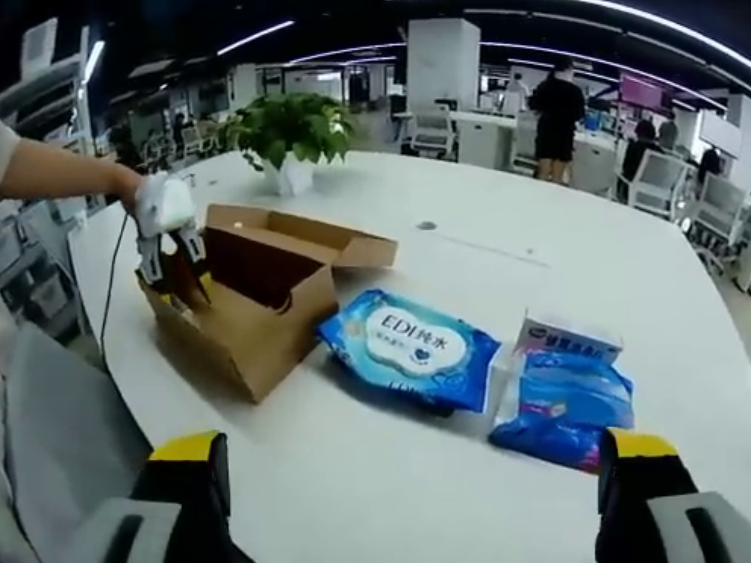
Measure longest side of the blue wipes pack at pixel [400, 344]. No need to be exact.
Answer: A ruler laid along the blue wipes pack at pixel [400, 344] would read about 17 cm.
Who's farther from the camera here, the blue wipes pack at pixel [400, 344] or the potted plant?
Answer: Measured from the camera, the farther of the blue wipes pack at pixel [400, 344] and the potted plant is the potted plant.
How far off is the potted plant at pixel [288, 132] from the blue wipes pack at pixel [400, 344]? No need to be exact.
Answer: distance from the blue wipes pack at pixel [400, 344] to the potted plant at pixel [288, 132] is roughly 66 cm
